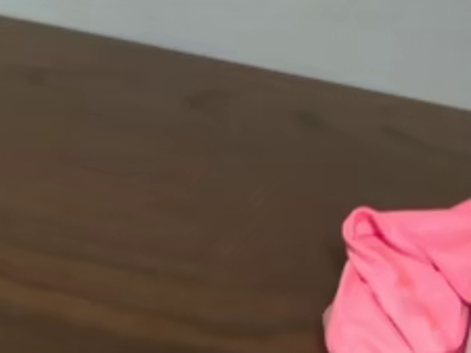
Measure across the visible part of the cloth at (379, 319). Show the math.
True span: about 6.0 cm
Opposite edges: (330, 309), (463, 337)
Span in pixels = sqrt((463 - 330)^2 + (337 - 309)^2) = 136 px
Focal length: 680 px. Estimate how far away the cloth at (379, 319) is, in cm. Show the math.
Distance = focal length * true span / span in pixels = 680 * 6.0 / 136 = 30.0 cm
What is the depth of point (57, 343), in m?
0.31
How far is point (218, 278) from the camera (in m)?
0.37
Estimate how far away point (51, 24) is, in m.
0.62
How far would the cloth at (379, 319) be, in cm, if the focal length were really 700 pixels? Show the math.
Distance = focal length * true span / span in pixels = 700 * 6.0 / 136 = 30.9 cm
